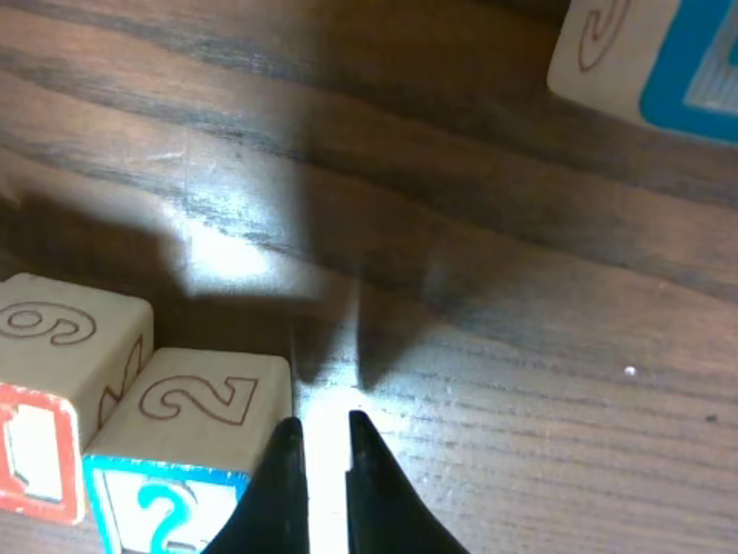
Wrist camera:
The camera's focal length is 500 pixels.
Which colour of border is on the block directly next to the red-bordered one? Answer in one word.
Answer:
Blue
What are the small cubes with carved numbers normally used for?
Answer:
Children's play and learning
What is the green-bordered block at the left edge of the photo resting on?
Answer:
Its border is red, not green; it's on a wooden surface.
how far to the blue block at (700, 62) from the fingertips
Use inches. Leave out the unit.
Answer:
3.2
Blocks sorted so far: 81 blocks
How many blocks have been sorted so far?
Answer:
81 blocks
